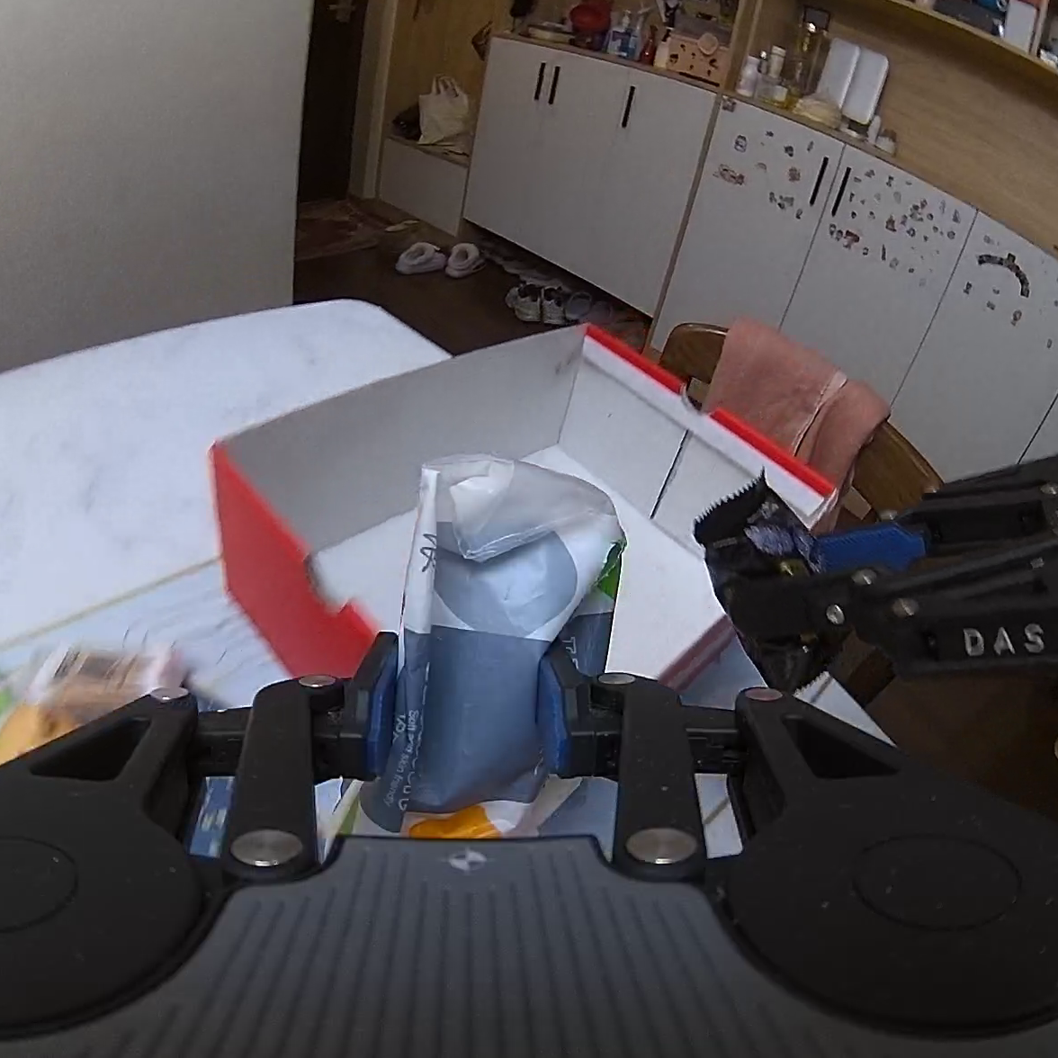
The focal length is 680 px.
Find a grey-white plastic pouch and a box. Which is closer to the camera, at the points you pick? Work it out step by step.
Grey-white plastic pouch: pixel (515, 564), depth: about 13.7 cm
Box: pixel (315, 487), depth: about 37.2 cm
Comparison: 13.7 < 37.2
Closer: grey-white plastic pouch
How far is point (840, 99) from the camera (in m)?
1.58
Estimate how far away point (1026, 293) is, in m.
1.19
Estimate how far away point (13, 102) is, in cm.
79.4
